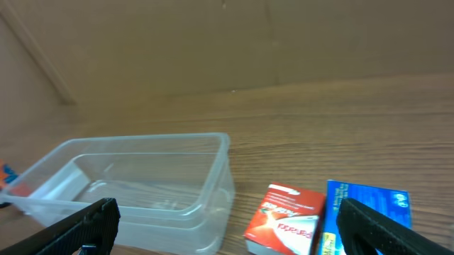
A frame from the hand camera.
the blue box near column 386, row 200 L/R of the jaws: Right.
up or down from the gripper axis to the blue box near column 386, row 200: Down.
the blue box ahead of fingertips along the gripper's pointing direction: 0.12 m.
